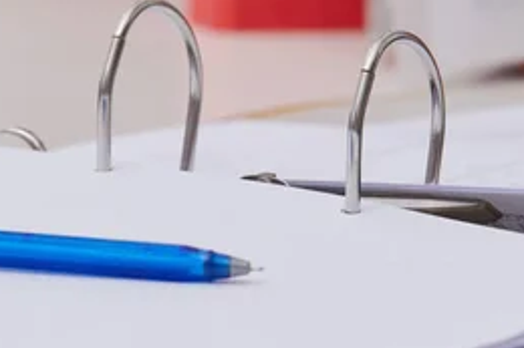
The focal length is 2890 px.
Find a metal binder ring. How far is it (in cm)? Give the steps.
Pixel: (363, 109)
Opposite edges: (357, 212), (418, 37)
Size in pixels = sqrt((418 - 357)^2 + (212 - 37)^2) = 185 px
Actual size: about 4.4 cm
Distance from the camera = focal length * actual size / size in pixels = 2890 * 4.4 / 185 = 68.7 cm
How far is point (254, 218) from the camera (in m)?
0.668
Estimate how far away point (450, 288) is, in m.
0.612
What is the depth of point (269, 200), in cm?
68.5
